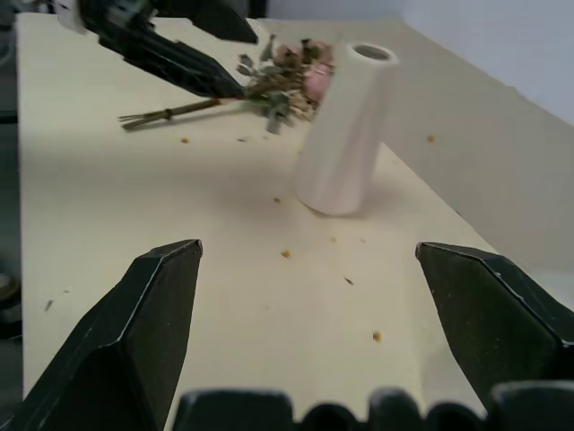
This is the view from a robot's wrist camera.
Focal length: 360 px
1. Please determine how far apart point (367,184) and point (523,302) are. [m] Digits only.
0.276
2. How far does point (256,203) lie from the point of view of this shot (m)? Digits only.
0.347
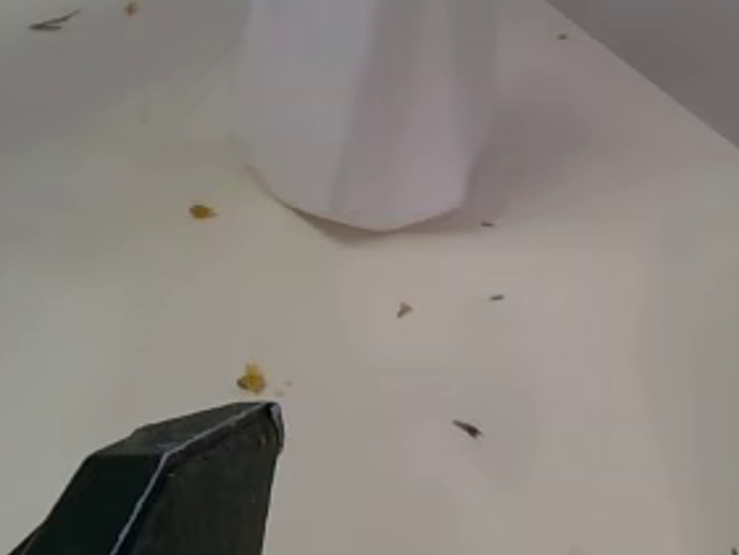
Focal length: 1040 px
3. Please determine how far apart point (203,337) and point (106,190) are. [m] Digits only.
0.064
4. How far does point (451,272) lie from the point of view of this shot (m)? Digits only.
0.318
